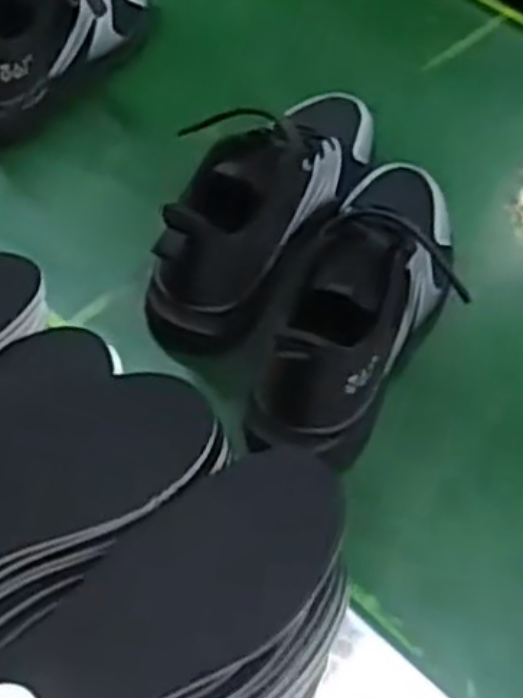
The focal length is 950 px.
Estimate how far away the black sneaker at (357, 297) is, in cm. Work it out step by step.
Opposite edges: (437, 184), (250, 449)
Real span parallel to the image plane ≈ 21.3 cm
Span in the image = √((437 - 250)² + (449 - 184)²) = 324 px
Depth = focal length × real span / span in the image = 950 × 21.3 / 324 = 62.5 cm
